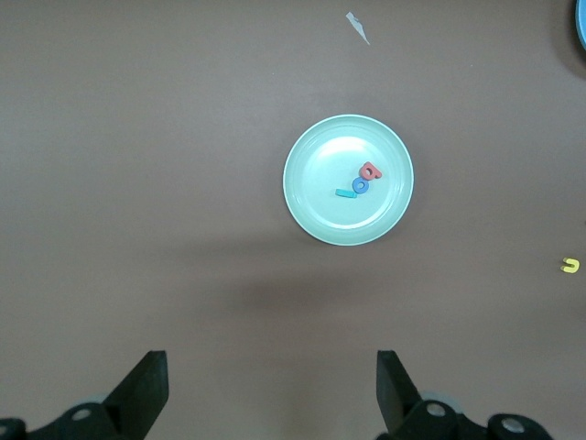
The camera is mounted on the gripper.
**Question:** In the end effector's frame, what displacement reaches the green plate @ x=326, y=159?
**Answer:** Right: 5.7 centimeters / up: 12.7 centimeters / forward: 39.9 centimeters

